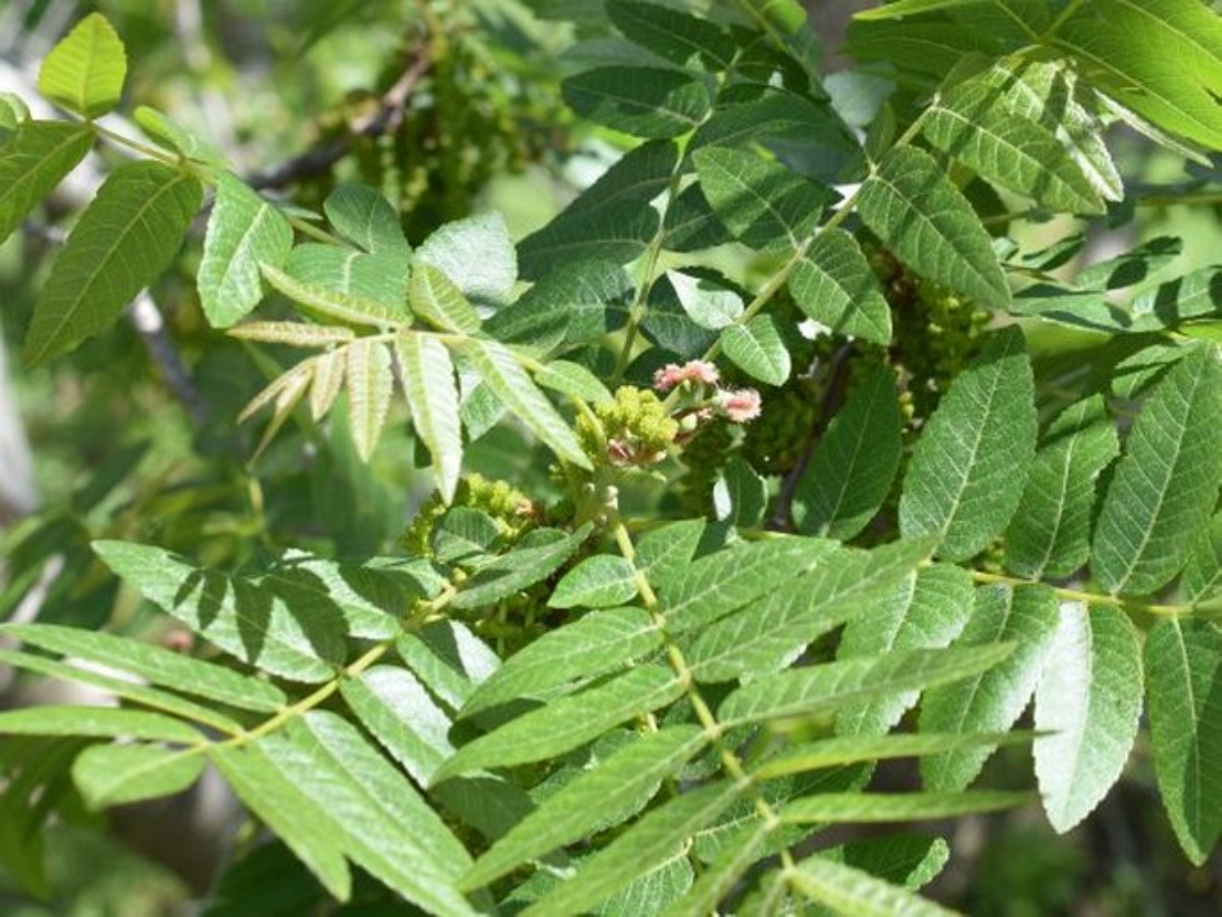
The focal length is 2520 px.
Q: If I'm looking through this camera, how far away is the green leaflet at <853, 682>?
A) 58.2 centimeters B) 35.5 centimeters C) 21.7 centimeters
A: A)
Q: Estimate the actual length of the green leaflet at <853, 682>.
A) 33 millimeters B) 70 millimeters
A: B)
